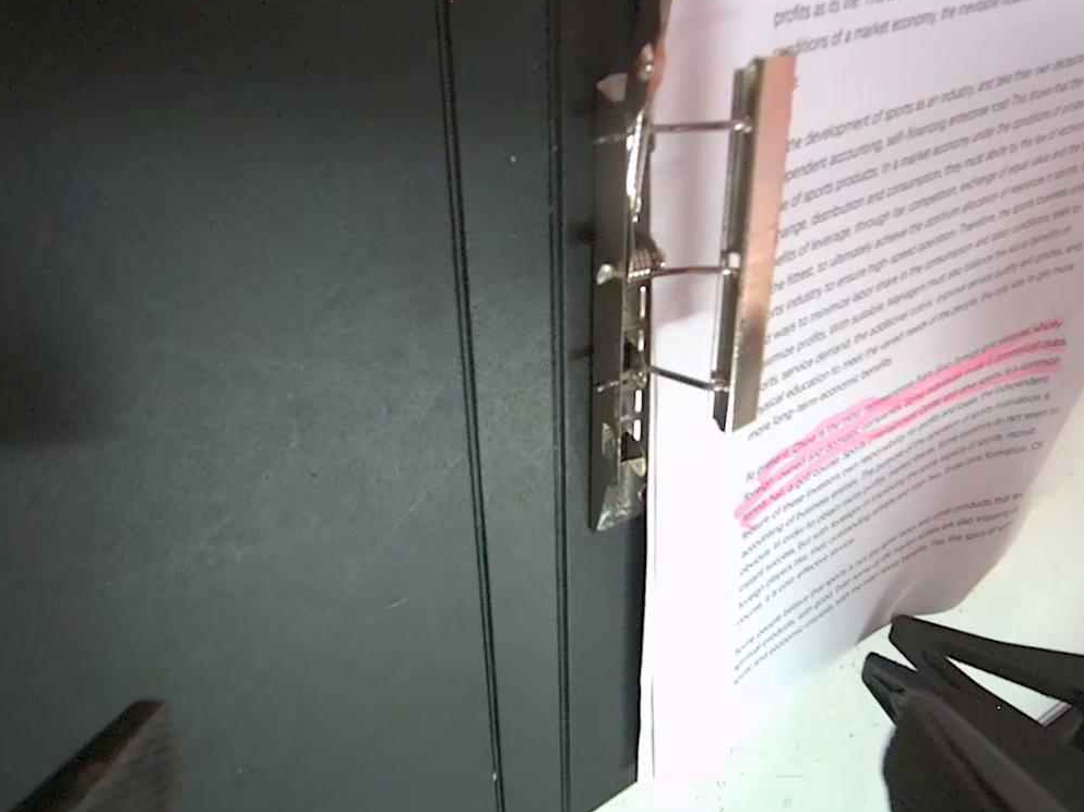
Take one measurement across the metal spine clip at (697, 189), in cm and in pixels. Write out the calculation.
Physical size ≈ 3.4 cm
Edges: (595, 178), (779, 198)
Size in the image = sqrt((779 - 595)^2 + (198 - 178)^2) = 185 px
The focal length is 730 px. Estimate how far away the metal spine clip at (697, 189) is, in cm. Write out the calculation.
Depth = focal length * physical size / size in the image = 730 * 3.4 / 185 = 13.4 cm
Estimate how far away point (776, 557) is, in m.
0.226
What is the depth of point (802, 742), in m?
0.293
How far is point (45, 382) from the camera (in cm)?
10.8
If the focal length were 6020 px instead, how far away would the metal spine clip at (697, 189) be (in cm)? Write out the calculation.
Depth = focal length * physical size / size in the image = 6020 * 3.4 / 185 = 110.6 cm
